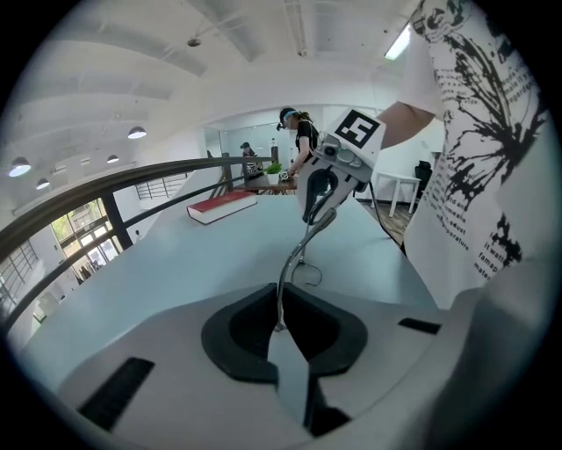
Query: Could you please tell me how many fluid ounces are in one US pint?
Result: 16 US fluid ounces
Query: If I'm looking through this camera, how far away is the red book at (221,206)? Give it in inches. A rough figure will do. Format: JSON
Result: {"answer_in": 19}
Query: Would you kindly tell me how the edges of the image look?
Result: The corners are black and the view is strongly curved, as with a fisheye lens.
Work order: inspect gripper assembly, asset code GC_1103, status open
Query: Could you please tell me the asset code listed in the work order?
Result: GC_1103
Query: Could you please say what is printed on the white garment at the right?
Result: A black butterfly design and lines of text
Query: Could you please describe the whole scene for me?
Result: This is a wide fisheye view of a bright indoor room with a pale table, on which a red book lies near a dark railing. A gripper in the foreground holds a metal object, and another gripper device is close to it, beside someone in a white printed garment. Further back, a person in dark clothing and headgear stands at a table with a green plant.
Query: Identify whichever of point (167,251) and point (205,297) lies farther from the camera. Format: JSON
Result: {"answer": "point (167,251)"}
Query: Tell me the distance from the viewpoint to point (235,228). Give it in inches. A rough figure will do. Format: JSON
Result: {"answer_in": 16}
